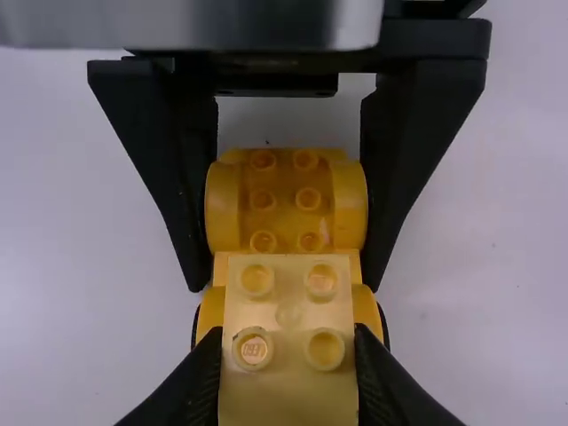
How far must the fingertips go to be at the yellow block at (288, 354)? Around 15 millimeters to the yellow block at (288, 354).
